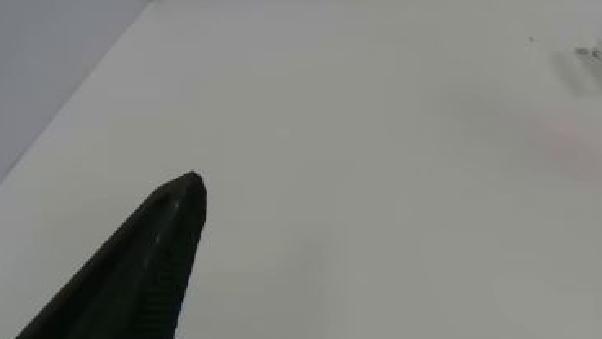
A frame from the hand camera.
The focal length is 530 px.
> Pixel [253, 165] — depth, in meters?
0.383 meters
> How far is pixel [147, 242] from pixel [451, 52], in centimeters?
44.1 centimeters
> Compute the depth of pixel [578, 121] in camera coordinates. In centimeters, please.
38.3 centimeters
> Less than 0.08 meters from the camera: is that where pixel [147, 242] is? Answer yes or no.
no
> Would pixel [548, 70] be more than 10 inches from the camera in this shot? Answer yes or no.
yes
